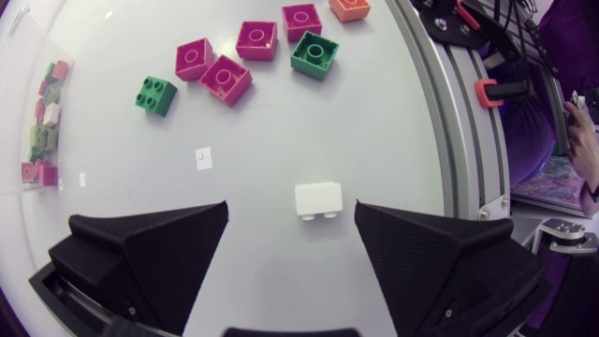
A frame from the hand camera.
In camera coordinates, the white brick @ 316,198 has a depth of 141 mm.
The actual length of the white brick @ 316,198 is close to 31 mm.
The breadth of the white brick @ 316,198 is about 21 mm.
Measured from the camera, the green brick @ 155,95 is 162 mm away.
